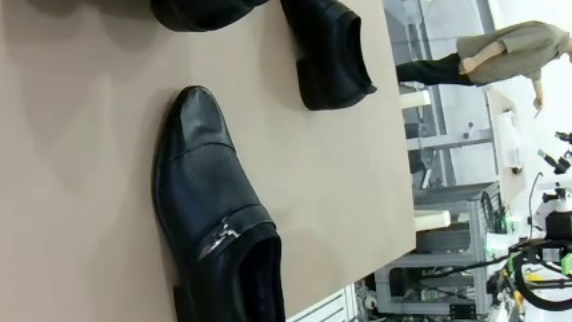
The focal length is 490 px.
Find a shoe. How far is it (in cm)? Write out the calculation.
Pixel: (219, 230)
Endpoints: (165, 232), (265, 211)
Size in pixels = √((265 − 165)² + (232 − 211)²) = 102 px
Real size ≈ 9.9 cm
Depth = focal length × real size / size in pixels = 490 × 9.9 / 102 = 47.6 cm
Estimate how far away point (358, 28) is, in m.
0.637
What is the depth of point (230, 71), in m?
0.569
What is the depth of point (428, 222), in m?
1.422
